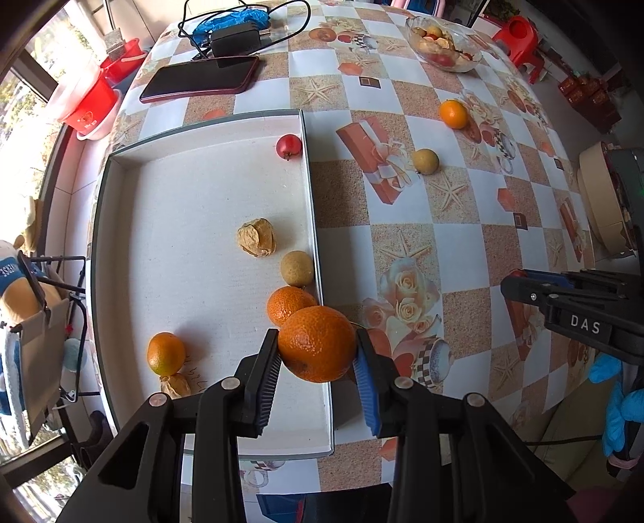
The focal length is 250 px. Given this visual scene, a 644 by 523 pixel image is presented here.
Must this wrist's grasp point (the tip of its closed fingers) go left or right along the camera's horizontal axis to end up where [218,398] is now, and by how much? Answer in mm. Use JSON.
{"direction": "left", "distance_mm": 31}

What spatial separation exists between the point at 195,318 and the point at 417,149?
27.1cm

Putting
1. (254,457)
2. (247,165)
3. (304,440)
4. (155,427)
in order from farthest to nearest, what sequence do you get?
(247,165)
(304,440)
(254,457)
(155,427)

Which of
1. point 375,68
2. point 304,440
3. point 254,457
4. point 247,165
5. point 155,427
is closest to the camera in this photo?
point 155,427

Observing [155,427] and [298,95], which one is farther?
[298,95]

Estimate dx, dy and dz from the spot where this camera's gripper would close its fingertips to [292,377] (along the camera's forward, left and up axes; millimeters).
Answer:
(62, 19, -51)

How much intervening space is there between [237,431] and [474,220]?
0.870 feet

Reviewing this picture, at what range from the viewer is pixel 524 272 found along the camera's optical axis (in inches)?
6.13

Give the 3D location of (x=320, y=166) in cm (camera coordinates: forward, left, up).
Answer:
(21.4, -0.4, 10.0)

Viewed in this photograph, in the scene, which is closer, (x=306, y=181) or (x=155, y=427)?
(x=155, y=427)

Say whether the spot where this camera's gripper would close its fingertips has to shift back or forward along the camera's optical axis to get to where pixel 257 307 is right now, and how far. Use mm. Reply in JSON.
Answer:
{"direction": "forward", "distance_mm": 66}

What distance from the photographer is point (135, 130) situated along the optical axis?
20.9 cm

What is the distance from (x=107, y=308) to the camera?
0.176 metres

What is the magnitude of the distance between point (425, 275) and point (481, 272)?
0.070 meters

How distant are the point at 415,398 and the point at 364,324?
0.441 feet

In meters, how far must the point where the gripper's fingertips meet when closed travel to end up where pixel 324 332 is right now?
0.033

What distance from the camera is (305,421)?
0.622 ft

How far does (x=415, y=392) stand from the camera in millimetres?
72

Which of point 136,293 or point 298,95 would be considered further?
point 298,95

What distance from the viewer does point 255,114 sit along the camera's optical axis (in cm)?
18.1

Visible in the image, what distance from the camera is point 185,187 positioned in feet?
0.666

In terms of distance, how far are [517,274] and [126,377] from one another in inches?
14.83

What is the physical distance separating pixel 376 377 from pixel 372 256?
139mm

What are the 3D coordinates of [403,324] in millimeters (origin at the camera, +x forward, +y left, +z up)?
(203, -76, -43)

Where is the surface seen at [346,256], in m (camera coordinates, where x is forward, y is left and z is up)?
(0.207, -0.026, 0.015)

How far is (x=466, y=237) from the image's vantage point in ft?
0.700

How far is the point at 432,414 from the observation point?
0.060 m
